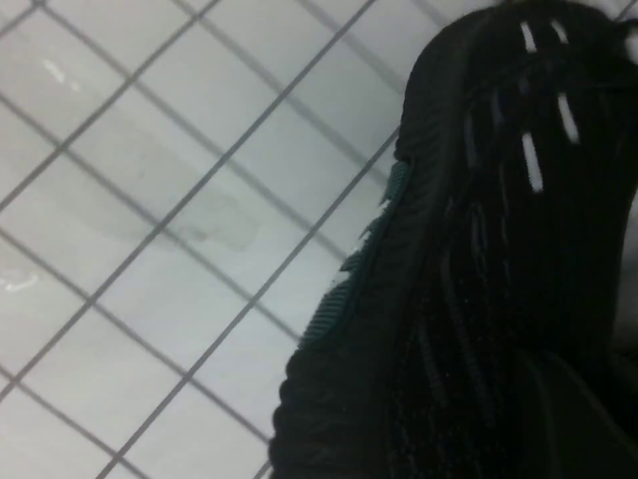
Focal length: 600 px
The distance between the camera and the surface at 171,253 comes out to 25 centimetres.
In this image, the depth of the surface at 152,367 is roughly 24 centimetres.
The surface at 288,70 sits 27 centimetres from the camera.
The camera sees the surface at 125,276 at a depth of 24 centimetres.
